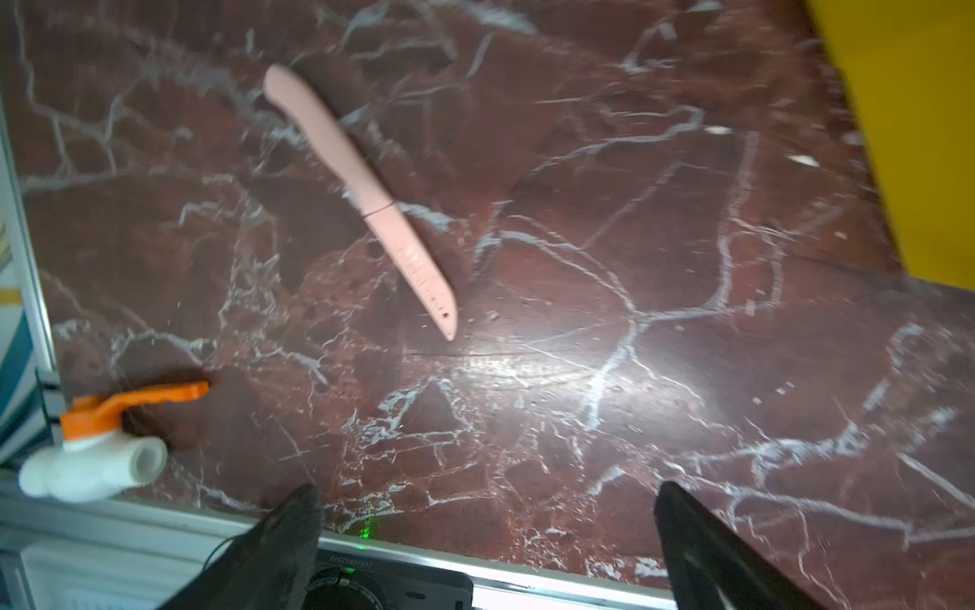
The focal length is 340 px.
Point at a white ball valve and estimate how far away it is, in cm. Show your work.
Location: (95, 448)
Opposite edges: (107, 397), (122, 491)
Size in pixels = √((122 - 107)² + (491 - 397)²) = 95 px
True size ≈ 6.3 cm
Depth = focal length · true size / size in pixels = 340 · 6.3 / 95 = 22.5 cm
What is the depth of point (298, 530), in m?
0.084
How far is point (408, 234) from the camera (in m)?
0.202
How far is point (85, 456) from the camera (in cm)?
22.7
